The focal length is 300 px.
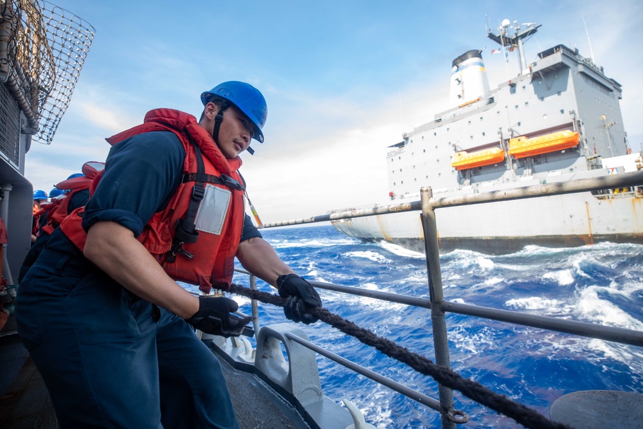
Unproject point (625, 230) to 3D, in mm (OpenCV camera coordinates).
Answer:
(16215, 858, 16078)

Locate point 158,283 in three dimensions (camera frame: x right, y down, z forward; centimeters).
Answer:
(-56, 24, 104)

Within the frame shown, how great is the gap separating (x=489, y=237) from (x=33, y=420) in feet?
74.2

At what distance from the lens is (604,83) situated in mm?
23266

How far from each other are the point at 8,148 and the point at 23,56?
106 cm

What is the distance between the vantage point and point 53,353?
101 centimetres

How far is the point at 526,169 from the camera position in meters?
21.3

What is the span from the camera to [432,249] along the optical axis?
137cm

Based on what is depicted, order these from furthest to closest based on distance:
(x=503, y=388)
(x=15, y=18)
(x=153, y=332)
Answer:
1. (x=503, y=388)
2. (x=15, y=18)
3. (x=153, y=332)

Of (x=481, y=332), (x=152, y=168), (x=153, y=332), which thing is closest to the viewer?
(x=152, y=168)

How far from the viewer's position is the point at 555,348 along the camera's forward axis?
6520mm

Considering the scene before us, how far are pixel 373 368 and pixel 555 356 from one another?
371cm

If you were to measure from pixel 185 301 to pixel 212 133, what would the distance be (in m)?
0.85

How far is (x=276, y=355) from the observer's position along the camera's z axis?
2912 millimetres

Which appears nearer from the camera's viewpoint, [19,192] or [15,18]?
[15,18]

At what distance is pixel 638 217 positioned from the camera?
15.6 meters

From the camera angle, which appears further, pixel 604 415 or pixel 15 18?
pixel 15 18

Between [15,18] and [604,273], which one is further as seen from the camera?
[604,273]

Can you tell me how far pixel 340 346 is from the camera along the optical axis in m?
7.74

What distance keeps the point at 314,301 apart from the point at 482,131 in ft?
88.3

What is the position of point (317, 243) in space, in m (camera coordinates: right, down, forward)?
(-0.47, 3.81, 39.66)

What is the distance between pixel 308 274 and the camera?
16344mm

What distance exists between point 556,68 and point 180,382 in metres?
27.7
